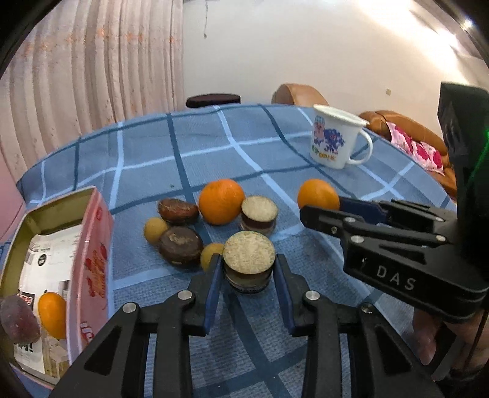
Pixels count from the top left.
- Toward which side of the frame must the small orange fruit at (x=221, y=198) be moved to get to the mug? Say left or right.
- right
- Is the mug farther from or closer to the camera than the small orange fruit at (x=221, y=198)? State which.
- farther
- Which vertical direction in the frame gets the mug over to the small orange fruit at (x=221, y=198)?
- down
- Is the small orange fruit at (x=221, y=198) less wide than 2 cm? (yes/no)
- no
